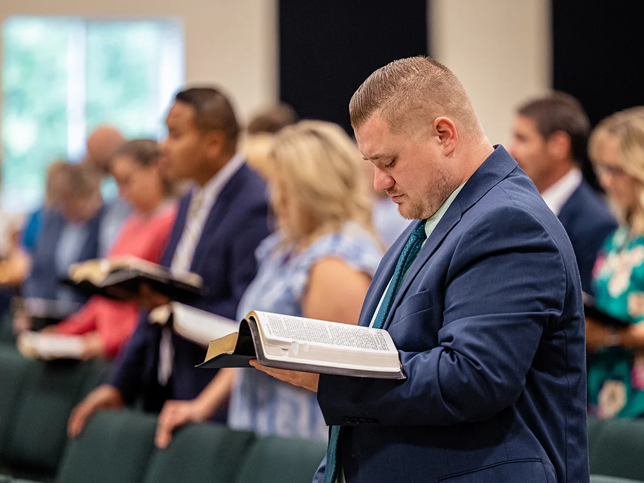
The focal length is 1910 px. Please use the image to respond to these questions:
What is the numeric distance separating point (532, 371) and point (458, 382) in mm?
238

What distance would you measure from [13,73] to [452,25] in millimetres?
5201

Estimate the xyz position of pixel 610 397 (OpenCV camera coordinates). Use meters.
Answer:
(0.90, 0.49, 5.98)

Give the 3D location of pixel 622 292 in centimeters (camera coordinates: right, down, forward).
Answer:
(94, 16, 600)

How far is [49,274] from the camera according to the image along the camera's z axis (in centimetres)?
1063

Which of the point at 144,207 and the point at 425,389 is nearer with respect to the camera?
the point at 425,389

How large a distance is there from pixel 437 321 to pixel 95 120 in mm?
16611

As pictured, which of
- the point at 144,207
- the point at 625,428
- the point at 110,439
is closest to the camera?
the point at 625,428

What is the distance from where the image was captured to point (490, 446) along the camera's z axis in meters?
2.95

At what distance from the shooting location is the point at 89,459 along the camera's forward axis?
5814 mm

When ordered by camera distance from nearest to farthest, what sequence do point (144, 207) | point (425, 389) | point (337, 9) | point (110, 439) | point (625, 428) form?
point (425, 389), point (625, 428), point (110, 439), point (144, 207), point (337, 9)

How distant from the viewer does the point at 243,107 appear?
18345mm

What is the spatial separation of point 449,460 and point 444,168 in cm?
52

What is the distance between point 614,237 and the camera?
20.7 ft

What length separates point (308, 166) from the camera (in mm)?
5371

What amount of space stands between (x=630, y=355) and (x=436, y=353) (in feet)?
10.3

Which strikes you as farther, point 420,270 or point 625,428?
point 625,428

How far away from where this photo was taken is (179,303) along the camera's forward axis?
595cm

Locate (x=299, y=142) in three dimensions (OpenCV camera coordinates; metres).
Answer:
(-0.07, -0.28, 5.47)

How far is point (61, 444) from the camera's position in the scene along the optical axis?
760 centimetres

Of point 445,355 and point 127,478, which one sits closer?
point 445,355

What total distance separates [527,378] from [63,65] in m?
16.8

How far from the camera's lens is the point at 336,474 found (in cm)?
327
